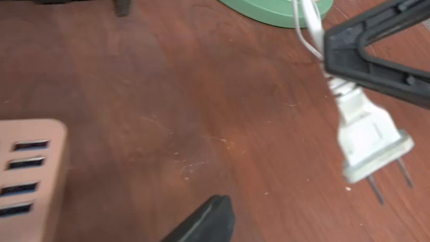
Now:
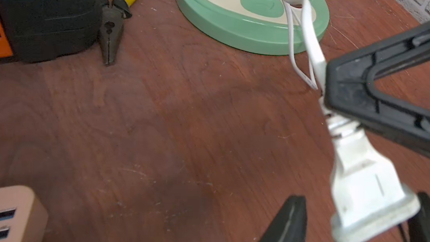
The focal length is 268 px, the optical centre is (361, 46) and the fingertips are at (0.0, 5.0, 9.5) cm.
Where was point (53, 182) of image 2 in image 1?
[73, 122]
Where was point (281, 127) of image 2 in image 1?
[288, 95]
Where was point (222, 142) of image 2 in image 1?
[234, 103]
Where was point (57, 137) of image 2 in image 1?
[74, 80]
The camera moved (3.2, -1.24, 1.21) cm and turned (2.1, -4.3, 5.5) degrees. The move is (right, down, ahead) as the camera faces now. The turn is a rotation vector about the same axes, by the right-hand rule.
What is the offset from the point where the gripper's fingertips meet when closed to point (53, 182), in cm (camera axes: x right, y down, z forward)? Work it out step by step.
In image 1: (73, 122)
Lens distortion: small
Corrected for the turn = (73, 122) rotated by (-2.1, 4.3, -5.5) degrees = (118, 152)
Parallax in x = 118 − 53 = 65 px
Pixels from centre = 118 − 361 = -243 px
Depth = (focal length × move right − pixels from centre × move ahead) / parallax = (268 × 3.2 − (-243) × 1.21) / 65 = (857.6 − (-294.03)) / 65 = 1151.63 / 65 = 17.7 cm
Right of the camera ≈ -20.5 cm
Down from the camera ≈ 8.4 cm
From the fingertips = (right, down, depth) − fingertips = (-20.5, 8.4, 17.7) − (0.0, 5.0, 9.5) = (-20.5, 3.4, 8.2) cm
Would closing now pinch that exact spot? no
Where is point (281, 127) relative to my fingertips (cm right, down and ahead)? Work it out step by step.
In image 1: (288, 95)
Lens distortion: small
Corrected for the turn = (288, 95) rotated by (-2.1, 4.3, -5.5) degrees = (314, 110)
Parallax in x = 314 − 281 = 33 px
Pixels from centre = 314 − 361 = -47 px
Depth = (focal length × move right − pixels from centre × move ahead) / parallax = (268 × 3.2 − (-47) × 1.21) / 33 = (857.6 − (-56.87)) / 33 = 914.47 / 33 = 27.7 cm
Right of the camera ≈ -8.3 cm
Down from the camera ≈ 7.8 cm
From the fingertips = (right, down, depth) − fingertips = (-8.3, 7.8, 27.7) − (0.0, 5.0, 9.5) = (-8.3, 2.8, 18.2) cm
Would closing now pinch that exact spot? no
